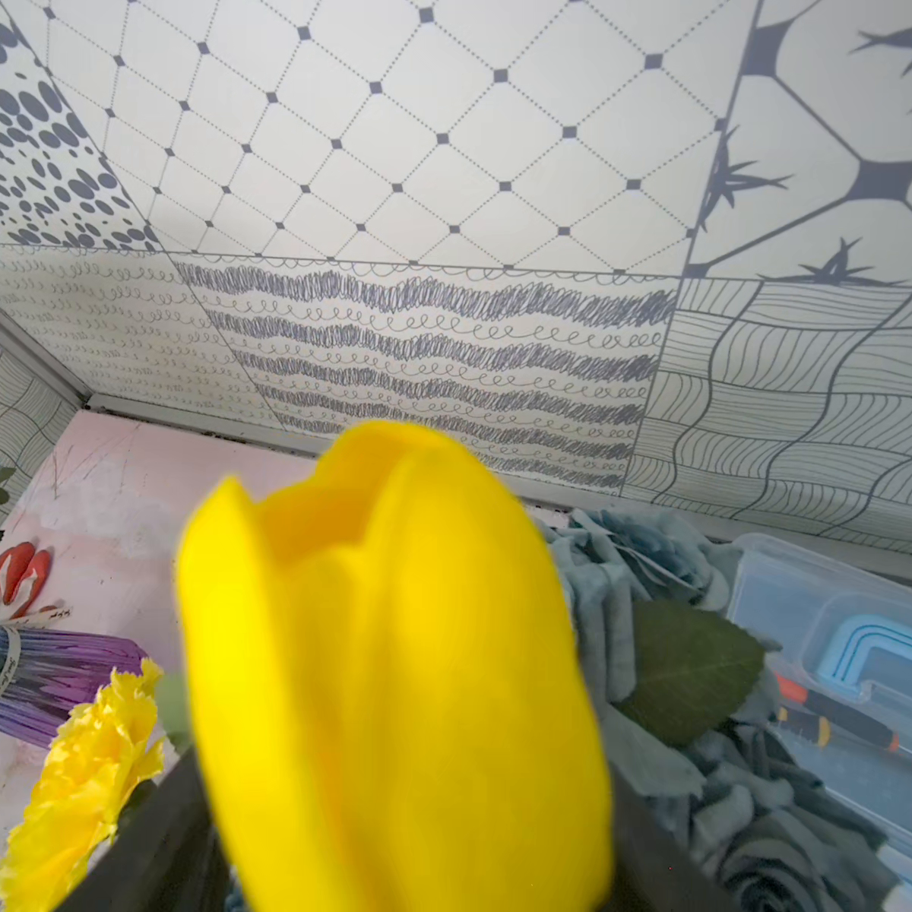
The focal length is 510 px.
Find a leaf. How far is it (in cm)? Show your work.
Location: (700, 660)
Edges: (636, 668), (753, 687)
Size in pixels = √((753 - 636)² + (687 - 668)²) = 119 px
Real size ≈ 3.3 cm
Depth = focal length · real size / size in pixels = 510 · 3.3 / 119 = 14.1 cm
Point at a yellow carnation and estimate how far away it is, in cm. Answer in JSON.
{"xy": [107, 758], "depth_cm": 16.1}
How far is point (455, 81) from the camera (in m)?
0.262
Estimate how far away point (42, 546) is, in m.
0.667
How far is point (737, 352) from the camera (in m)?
0.334
